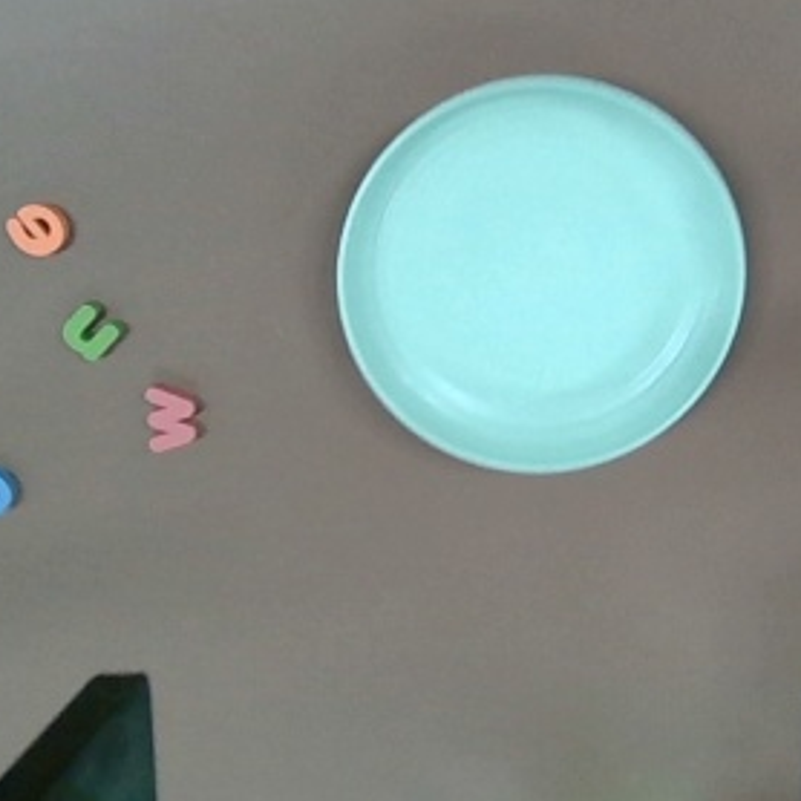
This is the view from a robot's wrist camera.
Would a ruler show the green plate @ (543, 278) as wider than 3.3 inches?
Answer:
yes
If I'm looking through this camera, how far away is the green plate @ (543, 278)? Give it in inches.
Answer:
22 inches
